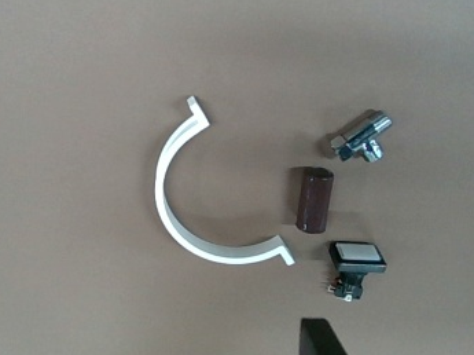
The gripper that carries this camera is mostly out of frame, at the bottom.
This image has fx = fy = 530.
What's the forward offset of the white curved plastic clip from the fingertips along the tool axis (metres)? A rough figure will do.
Answer: Something like 0.37 metres.
Robot, how far forward along the gripper's axis is the brown cylinder from your fingertips (metres)? A rough figure will do.
Answer: Looks like 0.35 metres.
The white curved plastic clip sits on which side of the fingers, left or right?
Answer: Right.
